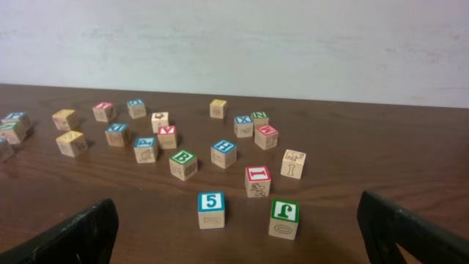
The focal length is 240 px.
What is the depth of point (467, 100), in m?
0.557
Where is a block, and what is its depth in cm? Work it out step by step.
Position in the image: (210, 199)
Opposite edges: (211, 192), (211, 228)
Apparent size = 228 - 192 = 36 px
Real size ~ 4.1 cm
Distance = focal length * real size / apparent size = 240 * 4.1 / 36 = 27.3 cm
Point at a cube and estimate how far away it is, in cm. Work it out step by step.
Position in the image: (223, 147)
Opposite edges: (223, 139), (223, 168)
Apparent size = 168 - 139 = 29 px
Real size ~ 4.6 cm
Distance = focal length * real size / apparent size = 240 * 4.6 / 29 = 38.1 cm
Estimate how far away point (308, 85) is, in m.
0.583
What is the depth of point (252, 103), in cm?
57.7
